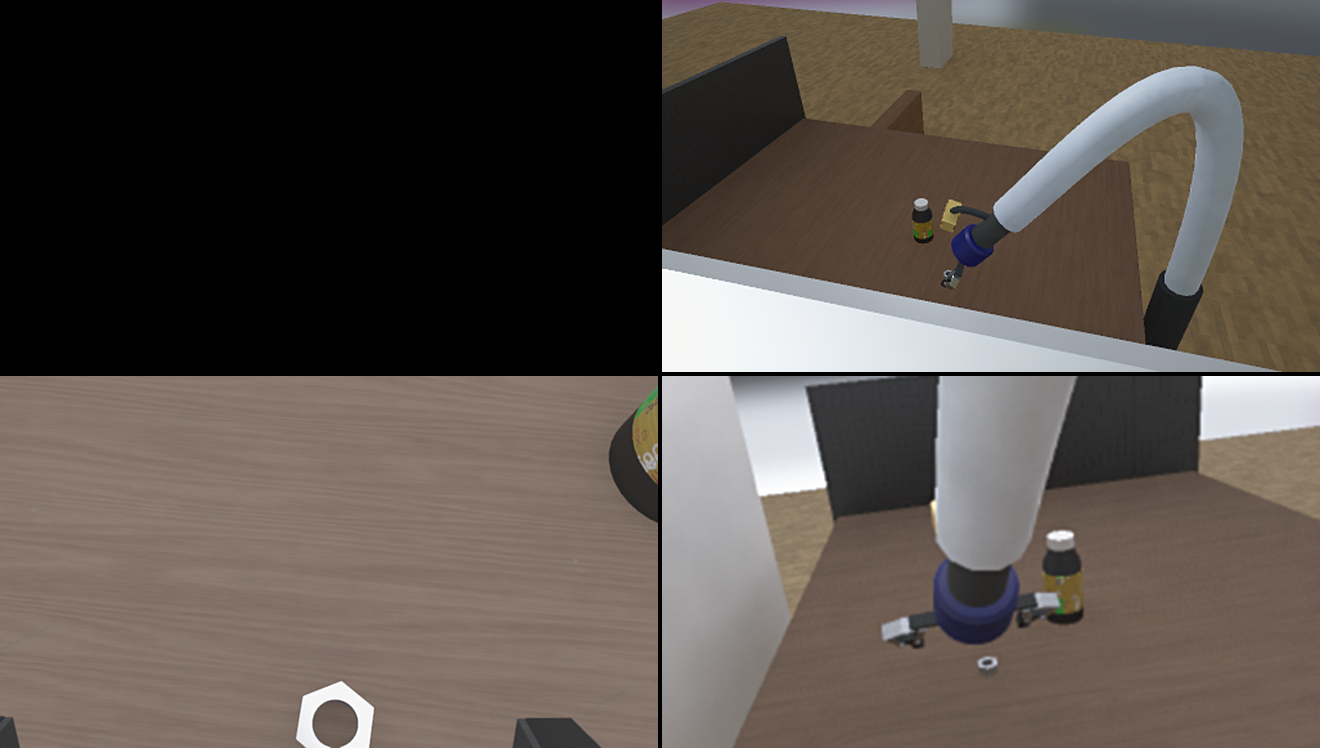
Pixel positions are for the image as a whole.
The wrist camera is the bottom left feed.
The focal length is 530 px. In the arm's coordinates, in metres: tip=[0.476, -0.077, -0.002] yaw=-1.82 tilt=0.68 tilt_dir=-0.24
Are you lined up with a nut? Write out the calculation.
Nut: at (343, 698)
Spot straight below the gripper: (285, 741)
Error right in the picture ≈ 0.016 m
Error up in the picture ≈ 0.011 m
Picture right, in the arm's axes = (cos(yaw), sin(yaw)) = (cos(-1.82), sin(-1.82)) = (-0.247, -0.969)
Picture up, in the arm's axes = (-sin(yaw), cos(yaw)) = (0.969, -0.247)
Move = error right × picture right + error up × picture up = 0.016 × (-0.247, -0.969) + 0.011 × (0.969, -0.247) = (0.007, -0.018) m
New position = tip + move = (0.476, -0.077) + (0.007, -0.018) = (0.483, -0.095) m
Length of the move = √(0.007² + (-0.018)²) = 0.019 m
Lined up (within 0.02 m)? 0.019 < 0.02, so yes
